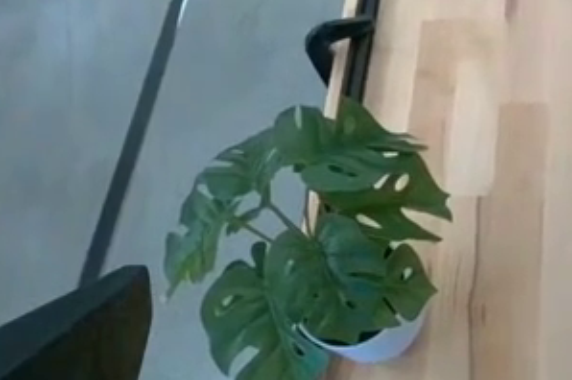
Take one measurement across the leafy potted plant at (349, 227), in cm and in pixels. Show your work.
Real size ≈ 17.2 cm
Edge pixels: (203, 323), (430, 175)
Apparent size = √((430 − 203)² + (323 − 175)²) = 271 px
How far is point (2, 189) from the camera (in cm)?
215.0
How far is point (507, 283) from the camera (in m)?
0.518
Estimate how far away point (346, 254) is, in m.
0.358
